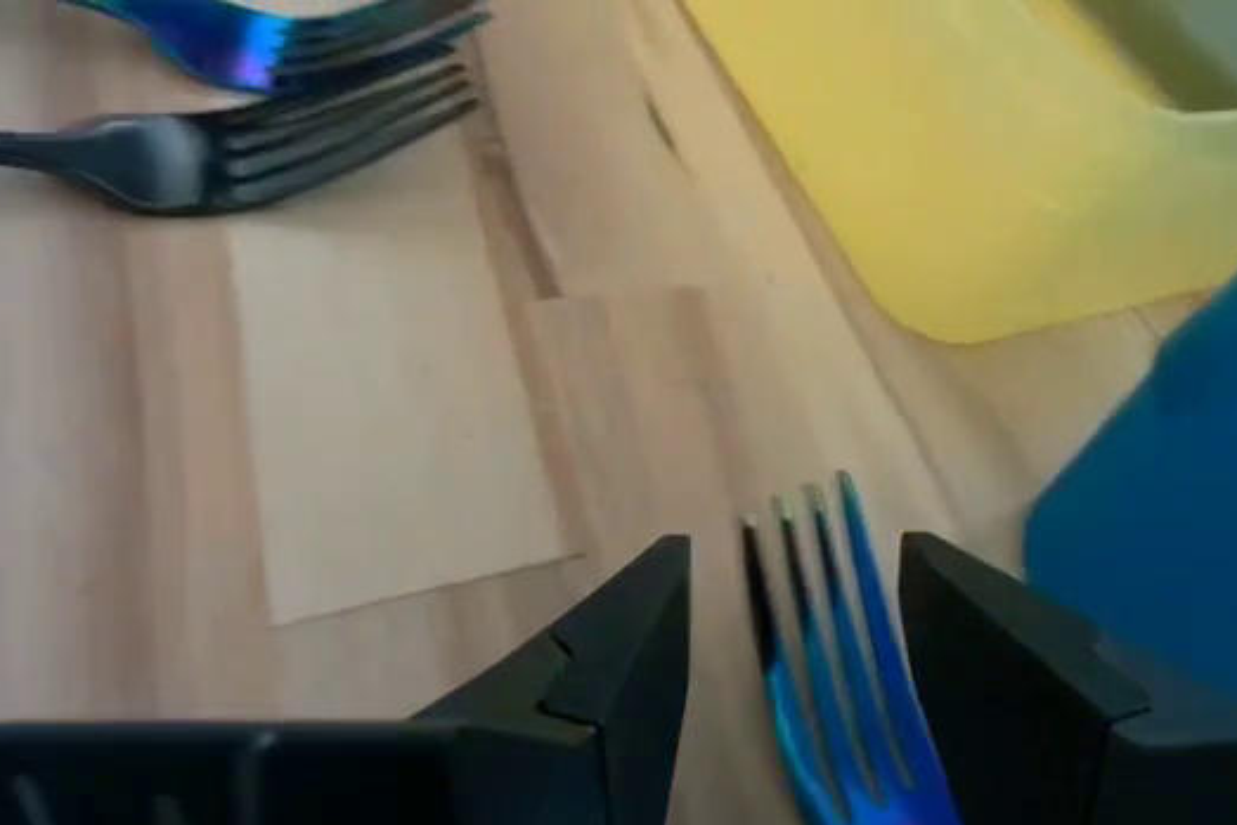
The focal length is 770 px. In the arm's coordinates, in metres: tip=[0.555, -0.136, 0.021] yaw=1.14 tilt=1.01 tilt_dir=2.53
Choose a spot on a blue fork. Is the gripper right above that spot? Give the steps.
Blue fork: at (812, 637)
Spot straight below the gripper: (766, 607)
Gap right in the picture ~ 0.007 m
Gap up in the picture ~ -0.004 m
Picture right, in the arm's axes = (cos(yaw), sin(yaw)) = (cos(1.14), sin(1.14)) = (0.418, 0.909)
Picture up, in the arm's axes = (-sin(yaw), cos(yaw)) = (-0.909, 0.418)
Move = gap right * picture right + gap up * picture up = 0.007 * (0.418, 0.909) + (-0.004) * (-0.909, 0.418) = (0.007, 0.005) m
Target = tip + move = (0.555, -0.136) + (0.007, 0.005) = (0.562, -0.131) m
Length of the move = sqrt(0.007**2 + 0.005**2) = 0.009 m
Lined up (within 0.02 m)? 0.009 < 0.02, so yes
